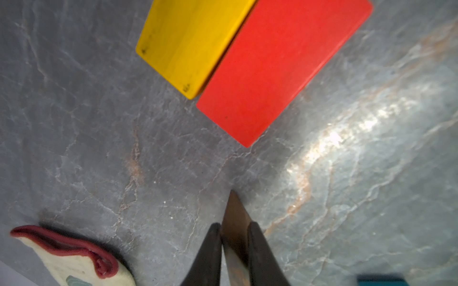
Depth-wise, along the approach, the yellow block at [191, 42] lies in front of the fingers by 0.6 centimeters.
Using the gripper's own axes, the move from the fingertips to the red block at [279, 69] is 1.7 centimeters to the right, 8.3 centimeters up and 0.0 centimeters forward.
The side of the gripper that the yellow block at [191, 42] is on is the left.
